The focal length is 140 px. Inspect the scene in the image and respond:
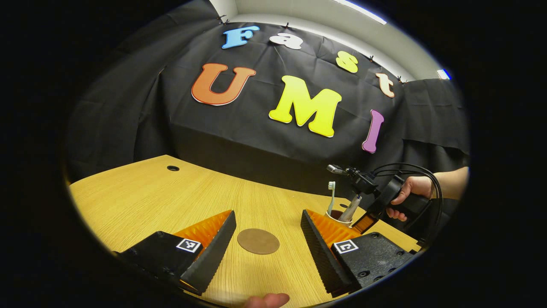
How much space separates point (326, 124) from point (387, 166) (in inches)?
20.56

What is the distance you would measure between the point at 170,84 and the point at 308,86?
719 millimetres

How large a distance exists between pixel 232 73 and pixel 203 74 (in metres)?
0.155

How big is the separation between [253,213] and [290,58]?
85.4 centimetres

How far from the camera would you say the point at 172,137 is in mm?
499

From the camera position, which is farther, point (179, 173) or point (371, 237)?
point (179, 173)

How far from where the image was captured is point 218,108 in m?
0.535

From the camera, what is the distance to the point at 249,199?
40.4 centimetres

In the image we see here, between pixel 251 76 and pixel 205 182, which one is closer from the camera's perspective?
pixel 205 182

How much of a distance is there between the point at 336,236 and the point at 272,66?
781mm

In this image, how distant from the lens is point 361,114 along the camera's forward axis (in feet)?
2.118

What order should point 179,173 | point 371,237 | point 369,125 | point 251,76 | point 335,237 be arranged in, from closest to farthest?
point 371,237 < point 335,237 < point 179,173 < point 251,76 < point 369,125

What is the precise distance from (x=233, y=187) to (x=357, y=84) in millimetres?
965

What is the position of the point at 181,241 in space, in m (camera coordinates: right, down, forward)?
(-0.062, 0.065, 0.061)

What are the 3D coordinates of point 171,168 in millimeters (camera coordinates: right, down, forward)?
(-363, 45, 396)

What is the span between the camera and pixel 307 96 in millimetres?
602

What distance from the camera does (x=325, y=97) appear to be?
61.2cm

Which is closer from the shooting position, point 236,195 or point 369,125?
point 236,195

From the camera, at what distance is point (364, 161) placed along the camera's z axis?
0.681m

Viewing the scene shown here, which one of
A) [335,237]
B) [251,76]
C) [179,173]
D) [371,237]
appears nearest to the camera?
[371,237]

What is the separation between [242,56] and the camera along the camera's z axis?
1.757ft

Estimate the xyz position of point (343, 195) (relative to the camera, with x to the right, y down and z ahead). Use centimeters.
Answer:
(44.1, 26.4, 72.9)

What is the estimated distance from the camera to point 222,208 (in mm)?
300
